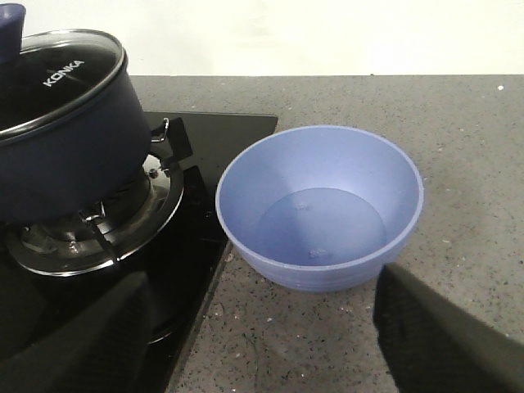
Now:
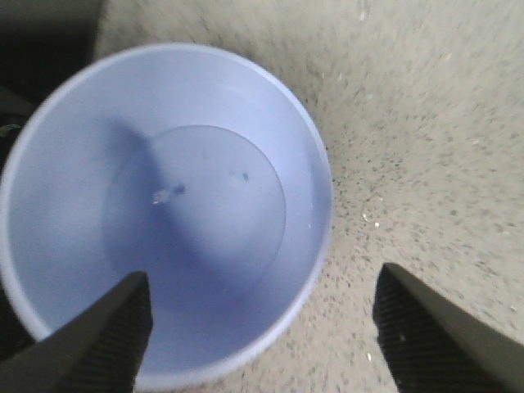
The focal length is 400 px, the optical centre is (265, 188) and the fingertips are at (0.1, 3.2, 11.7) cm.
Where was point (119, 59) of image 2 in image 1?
[287, 131]
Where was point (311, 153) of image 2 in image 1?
[410, 188]
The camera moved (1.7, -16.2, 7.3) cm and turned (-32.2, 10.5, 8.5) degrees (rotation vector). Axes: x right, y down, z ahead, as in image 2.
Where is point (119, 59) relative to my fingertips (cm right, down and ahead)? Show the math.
In image 1: (287, 131)
Lens distortion: small
Without the rotation = (287, 131) rotated by (32.2, -10.5, -8.5) degrees = (175, -151)
Shift in y = -151 − 59 = -210 px
Pixels from centre = -151 − 188 = -339 px
Depth = (focal length × move down − pixels from centre × move ahead) ÷ shift = (400 × (-16.2) − (-339) × 7.3) ÷ (-210) = (-6480 − (-2474.7)) ÷ (-210) = -4005.3 ÷ (-210) = 19.1 cm
Right of the camera = (x − centre x) × depth ÷ focal length = (119 − 265) × 19.1 ÷ 400 = -7.0 cm
Down from the camera = (y − centre y) × depth ÷ focal length = (59 − 188) × 19.1 ÷ 400 = -6.2 cm
Offset = (right, down, depth) − fingertips = (-7.0, -6.2, 19.1) − (0.1, 3.2, 11.7) = (-7.1, -9.4, 7.4) cm
Between the fingers? no
